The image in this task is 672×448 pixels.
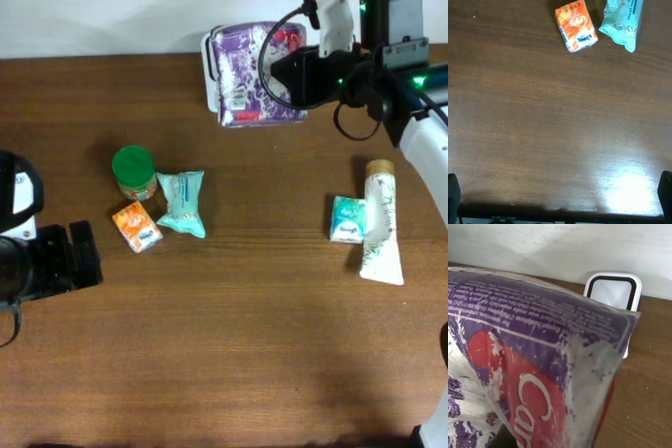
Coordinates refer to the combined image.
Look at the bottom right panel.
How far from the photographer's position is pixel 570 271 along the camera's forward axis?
0.448 meters

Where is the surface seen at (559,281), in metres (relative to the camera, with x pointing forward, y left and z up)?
(0.495, 0.003, 0.133)

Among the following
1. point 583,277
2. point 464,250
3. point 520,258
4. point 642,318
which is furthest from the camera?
point 464,250

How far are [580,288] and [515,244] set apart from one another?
0.586 feet

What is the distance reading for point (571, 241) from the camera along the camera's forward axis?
0.364 meters

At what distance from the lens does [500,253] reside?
1.670 feet

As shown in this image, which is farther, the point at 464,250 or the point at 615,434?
the point at 464,250

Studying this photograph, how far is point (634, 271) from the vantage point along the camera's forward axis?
0.363 metres

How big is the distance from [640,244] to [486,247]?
38.3 cm

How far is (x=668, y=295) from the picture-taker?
38.1 cm

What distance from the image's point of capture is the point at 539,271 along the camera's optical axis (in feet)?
1.653

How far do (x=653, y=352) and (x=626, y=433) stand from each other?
0.138m

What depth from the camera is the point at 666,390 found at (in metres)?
0.325

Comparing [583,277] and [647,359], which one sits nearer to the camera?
[647,359]

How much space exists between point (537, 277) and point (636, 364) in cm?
32.6

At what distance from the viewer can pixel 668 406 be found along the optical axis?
0.315 meters

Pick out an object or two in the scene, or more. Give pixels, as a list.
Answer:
- purple film snack bag (497,348)
- white-rimmed scanner window (612,292)

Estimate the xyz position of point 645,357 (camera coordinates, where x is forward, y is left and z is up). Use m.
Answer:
(0.355, -0.142, -0.036)
